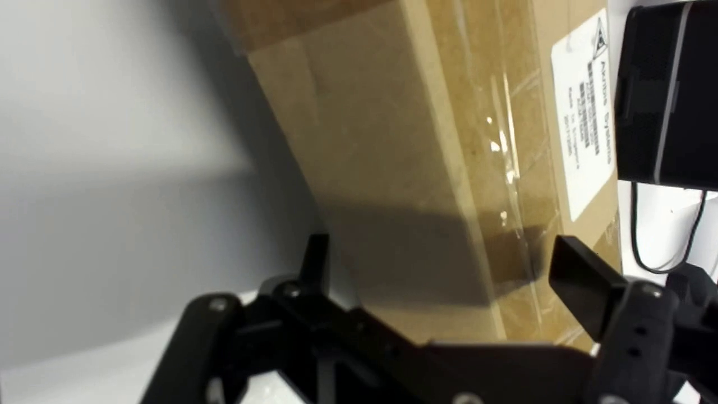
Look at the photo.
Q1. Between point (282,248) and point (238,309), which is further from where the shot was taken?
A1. point (282,248)

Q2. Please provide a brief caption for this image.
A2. Black gripper above a taped cardboard box

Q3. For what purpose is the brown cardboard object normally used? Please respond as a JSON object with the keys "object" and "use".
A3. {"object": "cardboard box", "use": "packing, storing and shipping goods"}

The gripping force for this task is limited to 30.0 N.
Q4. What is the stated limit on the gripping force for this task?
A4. The gripping force is limited to 30.0 N.

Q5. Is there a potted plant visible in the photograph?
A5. No, there is not.

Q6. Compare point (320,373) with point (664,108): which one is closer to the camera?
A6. point (320,373)

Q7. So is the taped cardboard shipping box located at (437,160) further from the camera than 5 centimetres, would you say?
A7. yes

